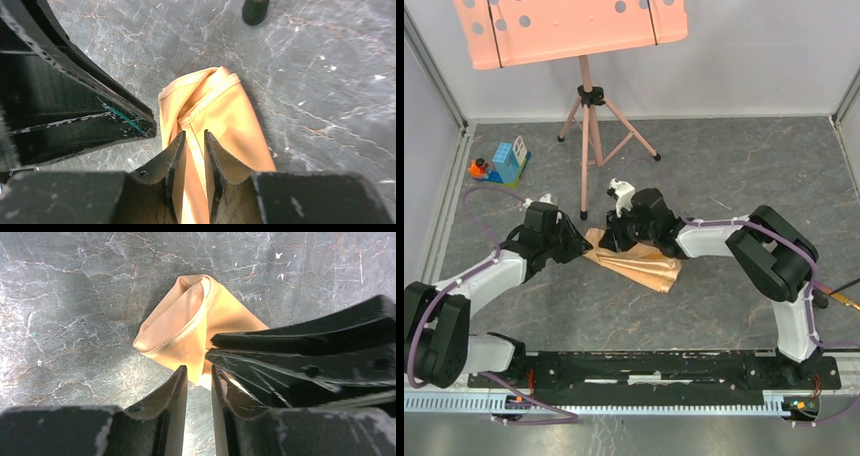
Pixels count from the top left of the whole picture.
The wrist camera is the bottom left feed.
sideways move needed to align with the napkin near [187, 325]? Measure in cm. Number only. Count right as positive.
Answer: -0.8
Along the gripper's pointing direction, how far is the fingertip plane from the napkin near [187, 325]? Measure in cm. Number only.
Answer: 2.3
